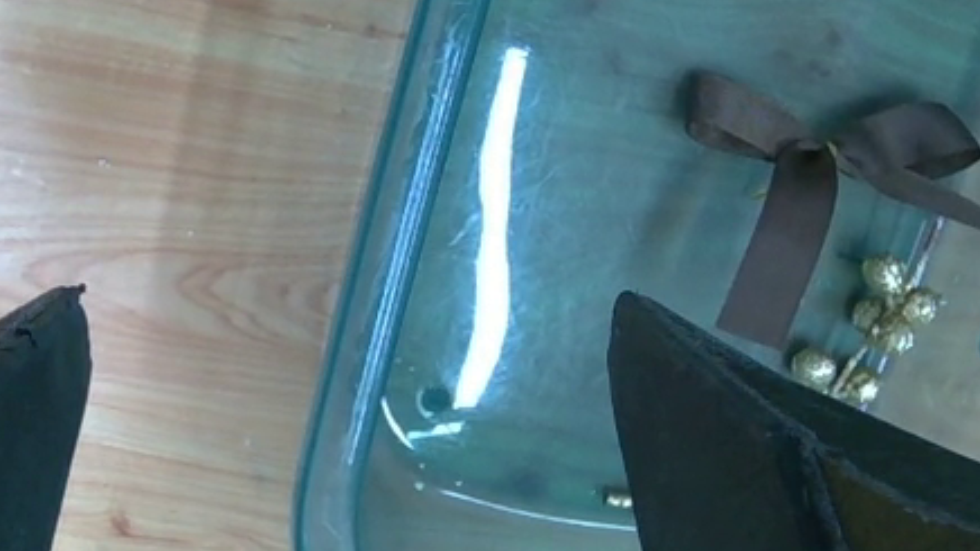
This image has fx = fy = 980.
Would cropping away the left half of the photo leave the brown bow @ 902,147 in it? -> Yes
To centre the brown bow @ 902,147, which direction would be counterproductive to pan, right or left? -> Left
